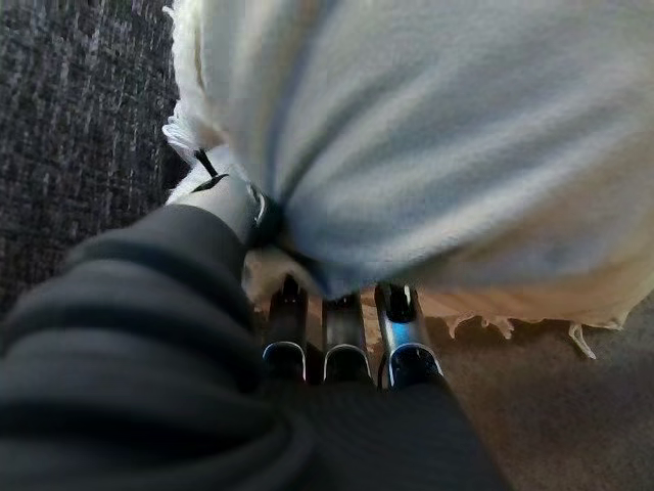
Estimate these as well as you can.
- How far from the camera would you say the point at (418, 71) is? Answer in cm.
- 7.1 centimeters.
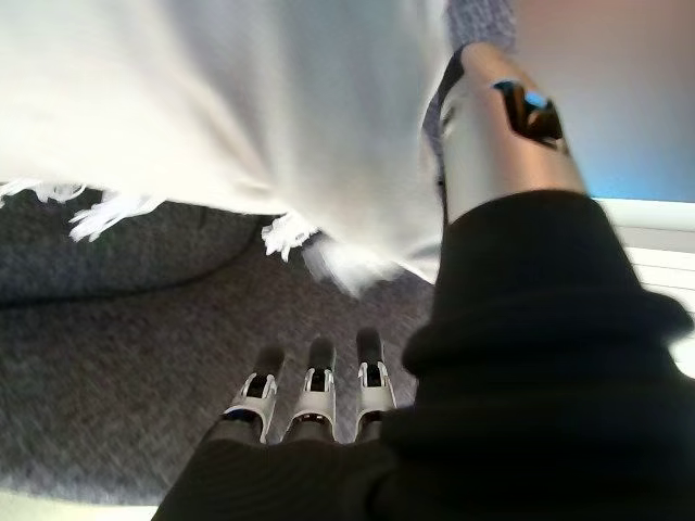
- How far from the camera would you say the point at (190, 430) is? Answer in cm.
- 21.2 centimeters.
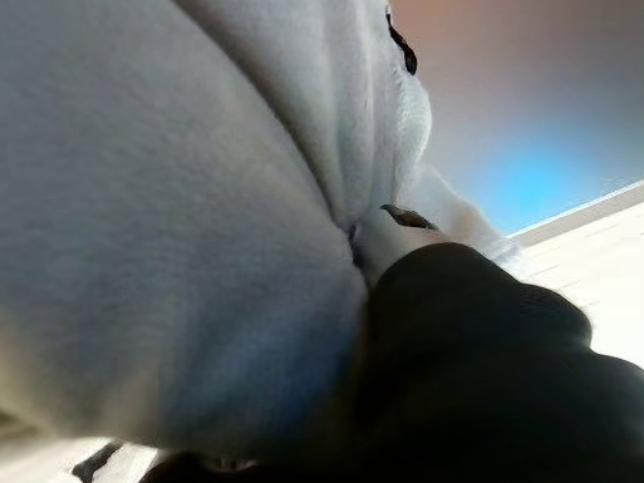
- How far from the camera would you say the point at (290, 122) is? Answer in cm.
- 8.0 centimeters.
